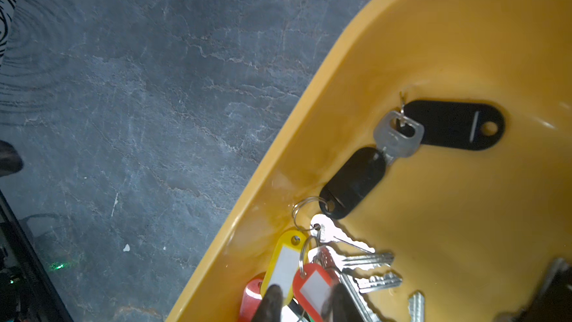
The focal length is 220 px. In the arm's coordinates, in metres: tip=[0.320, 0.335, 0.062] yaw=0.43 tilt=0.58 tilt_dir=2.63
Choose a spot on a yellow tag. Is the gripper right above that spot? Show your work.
Yellow tag: pixel (285, 257)
Going straight down, the gripper lands at: (334, 251)
Offset right in the image ≈ -0.032 m
Offset up in the image ≈ -0.006 m
Image right, in the arm's axes = (cos(yaw), sin(yaw)) = (cos(0.43), sin(0.43)) = (0.909, 0.417)
Image up, in the arm's axes = (-sin(yaw), cos(yaw)) = (-0.417, 0.909)
Move = offset right × image right + offset up × image up = -0.032 × (0.909, 0.417) + (-0.006) × (-0.417, 0.909) = (-0.027, -0.019) m
Target = tip + move = (0.320, 0.335) + (-0.027, -0.019) = (0.293, 0.316) m
Distance to move = √((-0.027)² + (-0.019)²) = 0.033 m
Lined up (within 0.02 m)? 0.033 ≥ 0.02, so no
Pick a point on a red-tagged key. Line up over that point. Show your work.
Red-tagged key: pixel (314, 285)
Going straight down, the gripper lands at: (334, 251)
Offset right in the image ≈ -0.009 m
Offset up in the image ≈ -0.015 m
Image right, in the arm's axes = (cos(yaw), sin(yaw)) = (cos(0.43), sin(0.43)) = (0.909, 0.417)
Image up, in the arm's axes = (-sin(yaw), cos(yaw)) = (-0.417, 0.909)
Move = offset right × image right + offset up × image up = -0.009 × (0.909, 0.417) + (-0.015) × (-0.417, 0.909) = (-0.002, -0.017) m
Target = tip + move = (0.320, 0.335) + (-0.002, -0.017) = (0.318, 0.318) m
Distance to move = √((-0.002)² + (-0.017)²) = 0.017 m
Lined up before the move (within 0.02 m)? 0.017 < 0.02, so yes
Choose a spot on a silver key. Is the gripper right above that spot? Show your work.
Silver key: pixel (398, 145)
Going straight down, the gripper lands at: (334, 251)
Offset right in the image ≈ 0.037 m
Offset up in the image ≈ 0.061 m
Image right, in the arm's axes = (cos(yaw), sin(yaw)) = (cos(0.43), sin(0.43)) = (0.909, 0.417)
Image up, in the arm's axes = (-sin(yaw), cos(yaw)) = (-0.417, 0.909)
Move = offset right × image right + offset up × image up = 0.037 × (0.909, 0.417) + 0.061 × (-0.417, 0.909) = (0.008, 0.071) m
Target = tip + move = (0.320, 0.335) + (0.008, 0.071) = (0.328, 0.406) m
Distance to move = √(0.008² + 0.071²) = 0.071 m
Lined up (within 0.02 m)? 0.071 ≥ 0.02, so no
